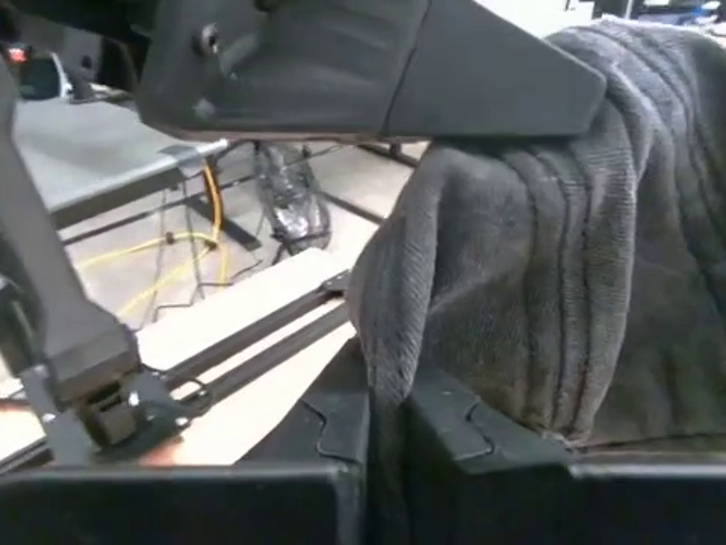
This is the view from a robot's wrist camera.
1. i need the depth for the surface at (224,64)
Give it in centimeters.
about 9.0 centimetres
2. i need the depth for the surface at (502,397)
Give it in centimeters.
about 11.4 centimetres
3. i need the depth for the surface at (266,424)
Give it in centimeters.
about 54.4 centimetres
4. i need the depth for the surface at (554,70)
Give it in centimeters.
about 9.2 centimetres
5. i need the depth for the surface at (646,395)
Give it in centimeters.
about 13.7 centimetres
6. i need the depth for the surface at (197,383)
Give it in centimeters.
about 57.7 centimetres
